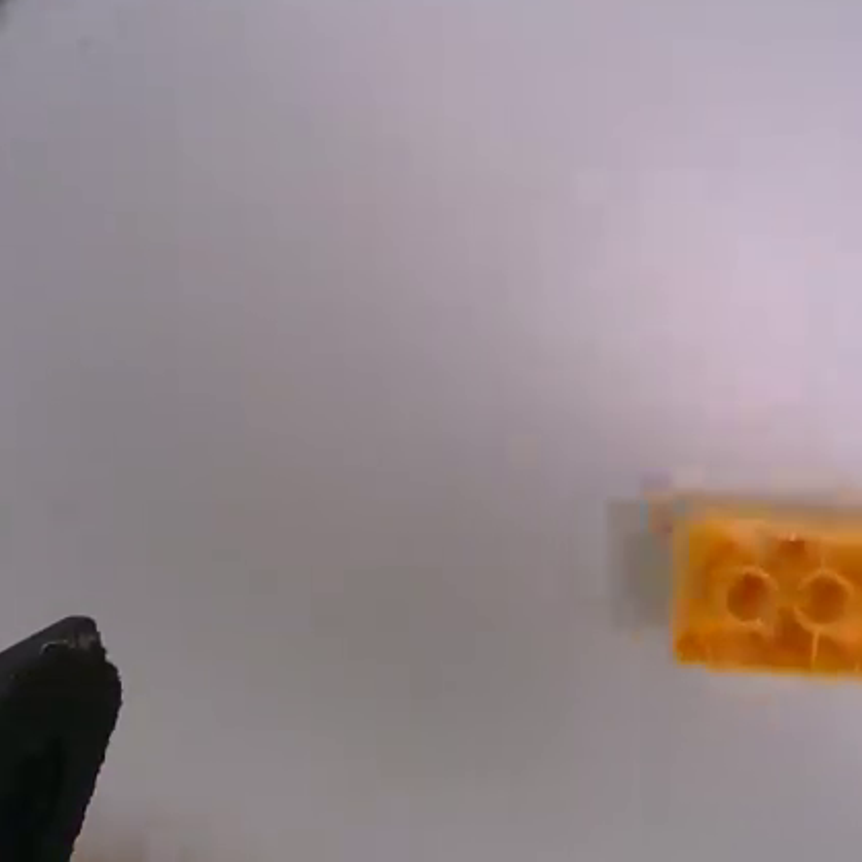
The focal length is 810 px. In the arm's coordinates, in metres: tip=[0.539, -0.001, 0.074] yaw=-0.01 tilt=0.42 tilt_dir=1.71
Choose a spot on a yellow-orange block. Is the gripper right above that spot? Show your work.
Yellow-orange block: pixel (784, 589)
Where the gripper would land: (523, 505)
Offset right in the image ≈ 0.056 m
Offset up in the image ≈ -0.013 m
Image right, in the arm's axes = (cos(yaw), sin(yaw)) = (cos(-0.01), sin(-0.01)) = (1.000, -0.010)
Image up, in the arm's axes = (-sin(yaw), cos(yaw)) = (0.010, 1.000)
Move = offset right · image right + offset up · image up = 0.056 · (1.000, -0.010) + (-0.013) · (0.010, 1.000) = (0.056, -0.014) m
Target = tip + move = (0.539, -0.001) + (0.056, -0.014) = (0.595, -0.015) m
Length of the move = √(0.056² + (-0.014)²) = 0.058 m
Lined up (within 0.02 m)? 0.058 ≥ 0.02, so no
